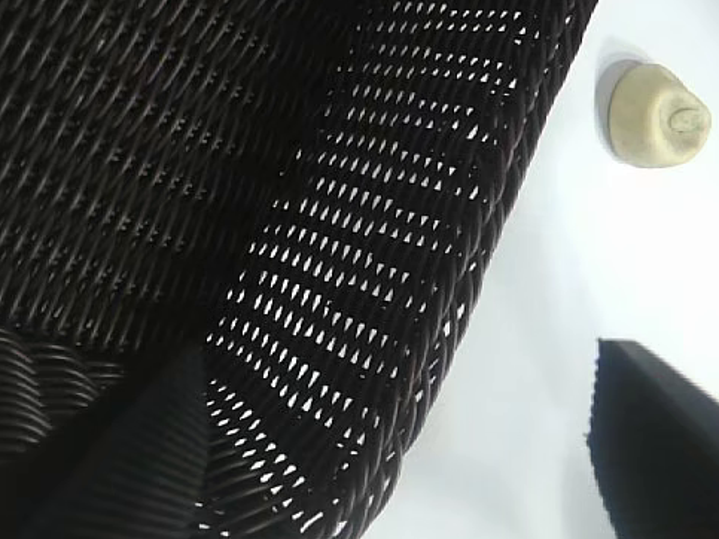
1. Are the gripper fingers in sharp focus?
No, the dark shapes at the bottom edges are blurry.
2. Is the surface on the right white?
Yes, the surface on the right is white.
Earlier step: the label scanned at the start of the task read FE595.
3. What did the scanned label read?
The scanned label read FE595.
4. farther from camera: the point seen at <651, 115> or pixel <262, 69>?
the point seen at <651, 115>
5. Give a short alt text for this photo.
Dark woven basket beside a small cream-coloured object
